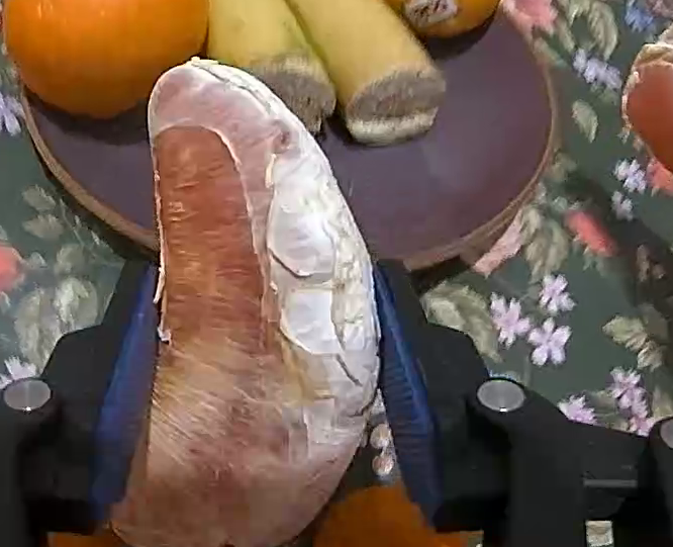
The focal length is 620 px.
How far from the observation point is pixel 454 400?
8.6cm

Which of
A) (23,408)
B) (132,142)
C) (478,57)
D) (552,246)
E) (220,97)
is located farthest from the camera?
(478,57)

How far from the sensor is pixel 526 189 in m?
0.19

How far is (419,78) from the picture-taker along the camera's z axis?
0.626ft

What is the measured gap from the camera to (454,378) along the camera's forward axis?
0.295ft

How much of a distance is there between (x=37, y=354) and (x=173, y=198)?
0.254 feet

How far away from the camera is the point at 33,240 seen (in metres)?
0.17

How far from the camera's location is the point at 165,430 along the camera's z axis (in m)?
0.12

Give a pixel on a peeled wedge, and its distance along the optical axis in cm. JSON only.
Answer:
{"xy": [257, 329], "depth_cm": 10.8}

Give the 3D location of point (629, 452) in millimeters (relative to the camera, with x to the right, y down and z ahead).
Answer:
(40, 27, 78)

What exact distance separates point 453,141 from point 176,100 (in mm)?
127

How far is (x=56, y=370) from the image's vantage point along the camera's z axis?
85 mm

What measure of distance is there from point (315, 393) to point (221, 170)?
4.2 cm

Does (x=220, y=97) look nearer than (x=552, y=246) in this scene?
Yes

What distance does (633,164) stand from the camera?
0.24 metres

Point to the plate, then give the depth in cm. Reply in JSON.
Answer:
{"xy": [489, 167], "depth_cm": 20.1}

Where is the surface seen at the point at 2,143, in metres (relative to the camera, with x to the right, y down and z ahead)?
(-0.108, -0.038, 0.177)
